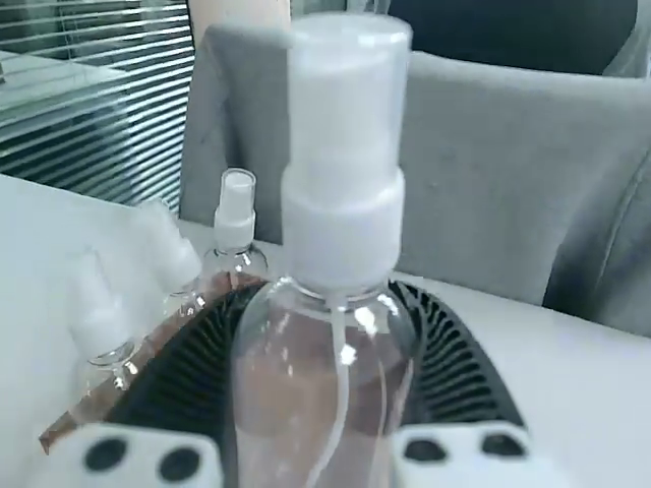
> Please tell me the depth of the point at (494, 271) as seen from the camera.
A. 39.0 cm
B. 18.1 cm
A
> Camera-to-point at (593, 413) range?
A. 31.0 cm
B. 10.9 cm
C. 6.5 cm
D. 18.4 cm
A
> Say which is more distant from the camera: the point at (551, 247) or the point at (229, 189).
A. the point at (551, 247)
B. the point at (229, 189)
A
> Roughly how far is the point at (425, 209) from the point at (593, 413) in the actual scene?
A. 4.3 cm
B. 39.3 cm
C. 18.8 cm
D. 9.0 cm
C
> How much distance lies between the point at (620, 362) and the point at (494, 271), point to point?
A. 11.3 cm
B. 6.6 cm
A
> What depth would a depth sensor at the camera report for the point at (10, 367)?
A. 66.5 cm
B. 31.5 cm
B
> What's the distance to the point at (620, 362) from the camera position?
A. 21.5 cm
B. 35.1 cm
C. 57.3 cm
D. 13.2 cm
B
